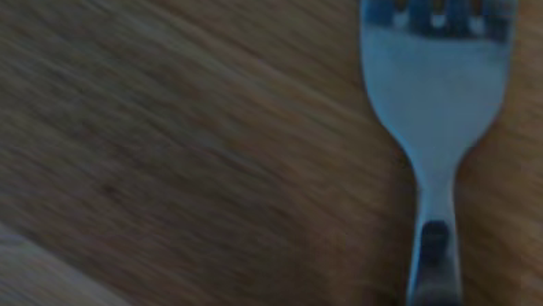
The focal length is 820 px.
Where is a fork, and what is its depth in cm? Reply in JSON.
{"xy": [436, 67], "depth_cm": 14.6}
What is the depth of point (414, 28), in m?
0.148
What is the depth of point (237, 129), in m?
0.150
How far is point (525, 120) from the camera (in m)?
0.149
